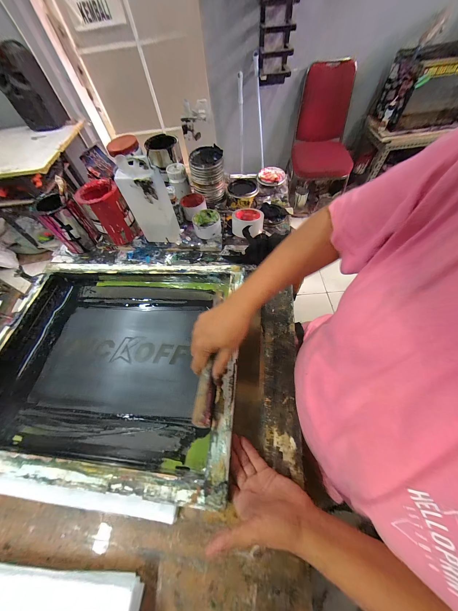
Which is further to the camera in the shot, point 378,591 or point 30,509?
point 30,509

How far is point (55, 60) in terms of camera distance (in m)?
1.287

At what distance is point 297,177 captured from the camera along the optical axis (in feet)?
5.622

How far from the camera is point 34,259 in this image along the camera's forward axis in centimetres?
192.9

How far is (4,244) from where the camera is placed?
1.765 meters

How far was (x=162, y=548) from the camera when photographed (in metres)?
0.318

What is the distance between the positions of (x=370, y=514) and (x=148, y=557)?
34.5 cm

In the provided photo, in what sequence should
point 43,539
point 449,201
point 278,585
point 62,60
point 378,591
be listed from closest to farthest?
point 449,201
point 378,591
point 278,585
point 43,539
point 62,60

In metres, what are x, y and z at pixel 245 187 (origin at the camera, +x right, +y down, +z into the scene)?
(0.058, -0.422, 0.732)

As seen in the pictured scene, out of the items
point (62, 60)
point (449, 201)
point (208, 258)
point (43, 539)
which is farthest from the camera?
point (62, 60)

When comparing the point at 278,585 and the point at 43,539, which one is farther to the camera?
the point at 43,539

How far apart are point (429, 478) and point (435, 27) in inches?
93.66

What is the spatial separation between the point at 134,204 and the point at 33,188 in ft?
4.544

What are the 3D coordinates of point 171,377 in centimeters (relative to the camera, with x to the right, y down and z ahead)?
(-12.4, 15.5, 43.7)

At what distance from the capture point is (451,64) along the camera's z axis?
3.888 ft

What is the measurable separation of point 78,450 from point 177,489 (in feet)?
0.690

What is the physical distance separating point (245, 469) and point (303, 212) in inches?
81.04

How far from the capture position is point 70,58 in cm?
135.1

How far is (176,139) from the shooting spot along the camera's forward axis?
2.257 ft

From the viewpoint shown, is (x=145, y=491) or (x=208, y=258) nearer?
(x=145, y=491)

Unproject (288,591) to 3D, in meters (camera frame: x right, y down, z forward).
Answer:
(0.083, 0.400, 0.285)

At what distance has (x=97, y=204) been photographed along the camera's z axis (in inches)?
20.75

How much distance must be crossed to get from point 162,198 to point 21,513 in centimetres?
67.7
